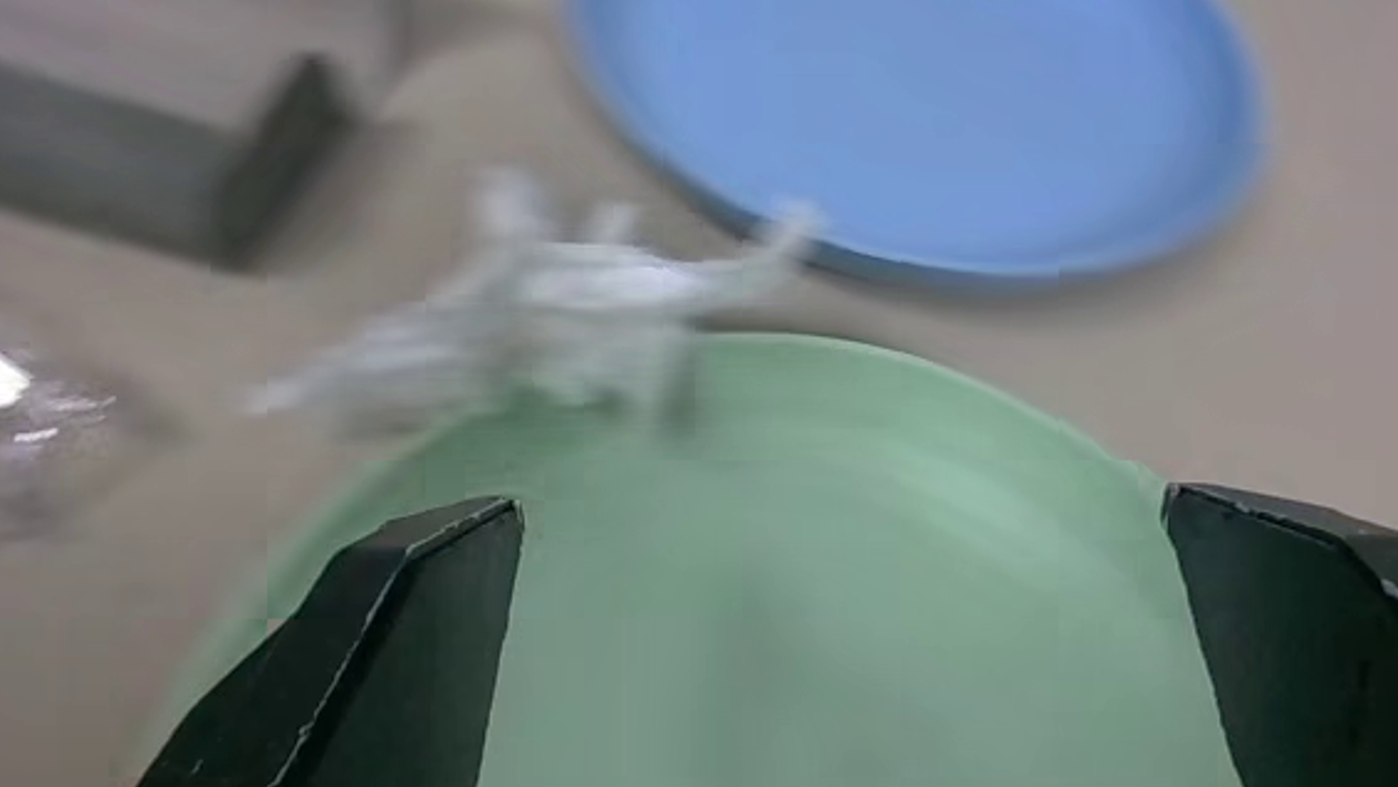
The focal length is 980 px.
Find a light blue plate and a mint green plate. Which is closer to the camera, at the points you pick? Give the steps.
Light blue plate: at (909, 38), depth: about 28.1 cm
Mint green plate: at (854, 694), depth: about 17.4 cm
Depths: 17.4 < 28.1
Closer to the camera: mint green plate
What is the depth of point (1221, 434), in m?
0.215
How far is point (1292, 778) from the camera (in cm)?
7.9
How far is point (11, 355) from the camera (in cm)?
18.6
